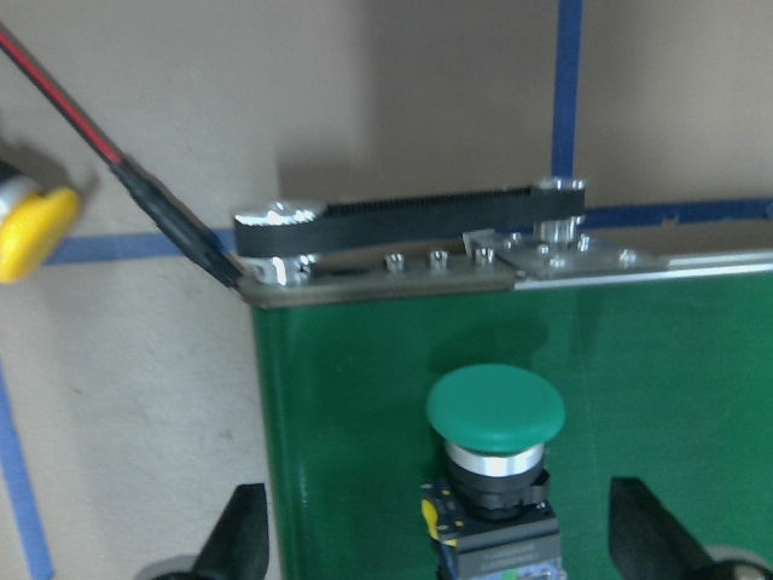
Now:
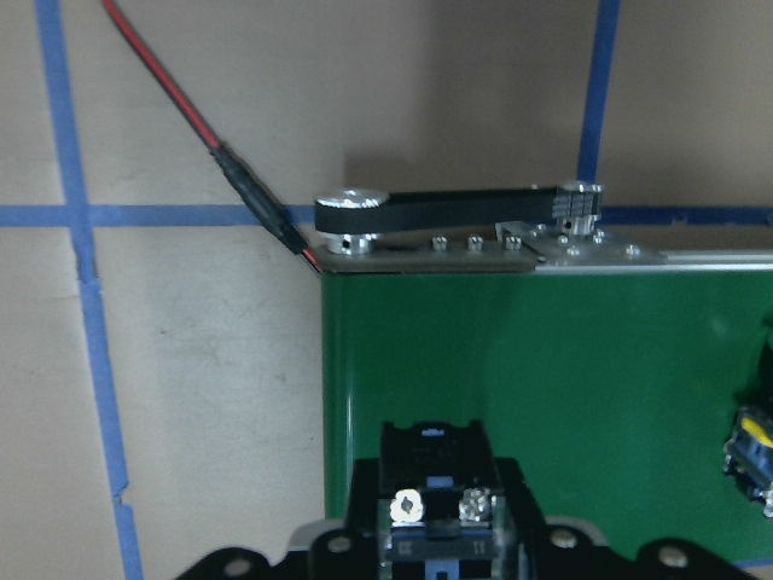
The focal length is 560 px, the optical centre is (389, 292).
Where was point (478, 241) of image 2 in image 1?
[442, 256]
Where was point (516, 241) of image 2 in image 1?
[488, 254]
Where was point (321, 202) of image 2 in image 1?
[241, 219]
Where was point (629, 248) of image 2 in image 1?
[623, 254]
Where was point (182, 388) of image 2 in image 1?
[108, 456]
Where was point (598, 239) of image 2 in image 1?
[583, 247]
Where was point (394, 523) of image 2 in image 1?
out of view
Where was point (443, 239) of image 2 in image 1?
[399, 258]
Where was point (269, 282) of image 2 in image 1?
[202, 322]
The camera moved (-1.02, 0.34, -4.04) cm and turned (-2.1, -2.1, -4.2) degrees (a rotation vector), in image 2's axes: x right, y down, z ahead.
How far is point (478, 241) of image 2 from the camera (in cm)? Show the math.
In image 1: (442, 256)
Lens distortion: small
With the camera's turn undone = (442, 256) rotated by (2.1, 2.1, 4.2) degrees = (466, 240)
Shift in x = 466 - 478 = -12 px
Pixels from centre = 466 - 389 = 77 px
Depth = (focal length × move right - pixels from centre × move ahead) / shift = (560 × (-1.02) - 77 × (-4.04)) / (-12) = (-571.2 - (-311.08)) / (-12) = -260.12 / (-12) = 21.7 cm
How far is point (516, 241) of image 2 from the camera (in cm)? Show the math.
In image 1: (488, 254)
Lens distortion: small
With the camera's turn undone = (488, 254) rotated by (2.1, 2.1, 4.2) degrees = (513, 241)
Shift in x = 513 - 516 = -3 px, too small to triangulate
Depth ≈ 21.6 cm
